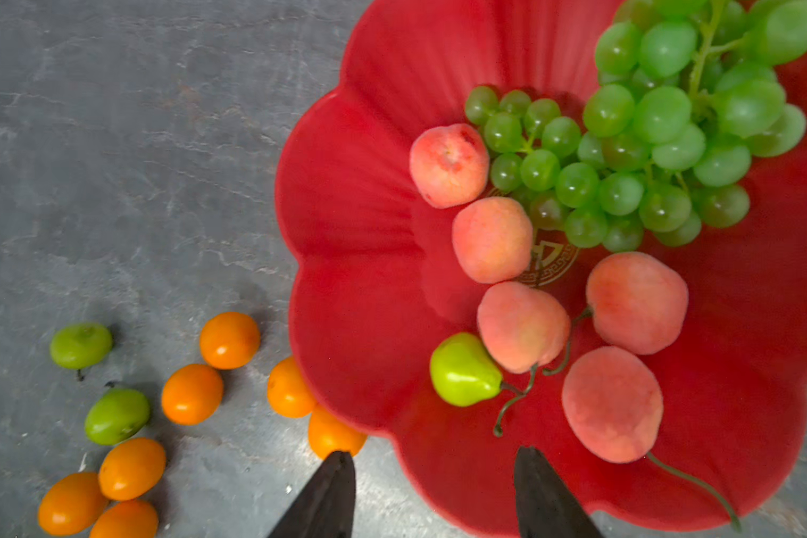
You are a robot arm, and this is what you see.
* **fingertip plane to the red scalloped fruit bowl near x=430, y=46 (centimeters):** 16
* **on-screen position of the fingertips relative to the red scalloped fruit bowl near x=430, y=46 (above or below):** below
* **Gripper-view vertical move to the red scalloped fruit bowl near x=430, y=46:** up
